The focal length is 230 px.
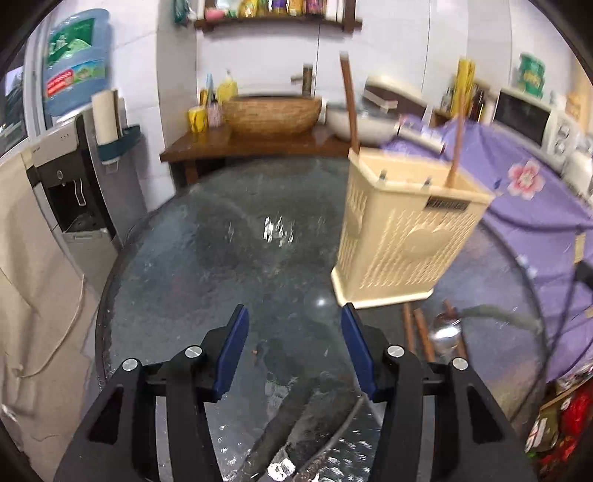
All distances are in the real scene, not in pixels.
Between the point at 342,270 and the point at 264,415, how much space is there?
0.171 m

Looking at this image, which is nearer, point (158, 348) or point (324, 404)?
point (324, 404)

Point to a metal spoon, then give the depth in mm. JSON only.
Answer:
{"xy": [447, 332], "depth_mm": 201}

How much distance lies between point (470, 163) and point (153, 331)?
1.066m

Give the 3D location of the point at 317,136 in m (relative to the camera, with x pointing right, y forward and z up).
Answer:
(0.080, 0.780, 0.426)

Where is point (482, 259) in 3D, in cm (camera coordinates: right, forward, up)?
(35.8, 32.7, -2.0)

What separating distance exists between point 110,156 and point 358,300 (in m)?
0.766

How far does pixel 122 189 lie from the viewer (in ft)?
2.134

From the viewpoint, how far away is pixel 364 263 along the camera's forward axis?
20.1cm

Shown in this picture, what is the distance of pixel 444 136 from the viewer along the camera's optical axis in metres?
0.790

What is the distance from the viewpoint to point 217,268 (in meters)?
0.290

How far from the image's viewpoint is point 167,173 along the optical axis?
77.0cm

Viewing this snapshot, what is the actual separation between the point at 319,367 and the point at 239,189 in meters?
0.375

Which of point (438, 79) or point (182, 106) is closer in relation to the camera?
point (182, 106)

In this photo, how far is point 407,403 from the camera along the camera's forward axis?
0.164ft

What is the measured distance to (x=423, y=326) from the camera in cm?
22.6

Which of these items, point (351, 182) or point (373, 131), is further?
point (373, 131)

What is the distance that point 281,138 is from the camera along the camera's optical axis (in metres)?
0.735
